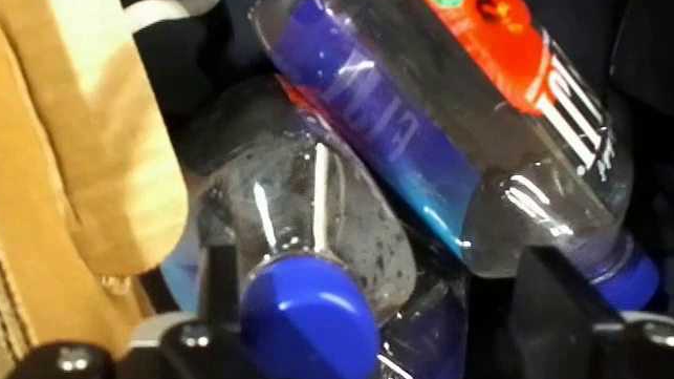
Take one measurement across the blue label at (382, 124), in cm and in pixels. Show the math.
True size ≈ 8.7 cm
Edges: (288, 23), (464, 212)
Apparent size = √((464 − 288)² + (212 − 23)²) = 258 px
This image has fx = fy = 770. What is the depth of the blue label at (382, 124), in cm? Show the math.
Depth = focal length × true size / apparent size = 770 × 8.7 / 258 = 26.0 cm
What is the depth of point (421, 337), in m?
0.259
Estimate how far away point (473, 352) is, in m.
0.311
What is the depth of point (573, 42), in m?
0.261
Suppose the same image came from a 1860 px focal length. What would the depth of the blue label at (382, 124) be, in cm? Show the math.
Depth = focal length × true size / apparent size = 1860 × 8.7 / 258 = 62.7 cm
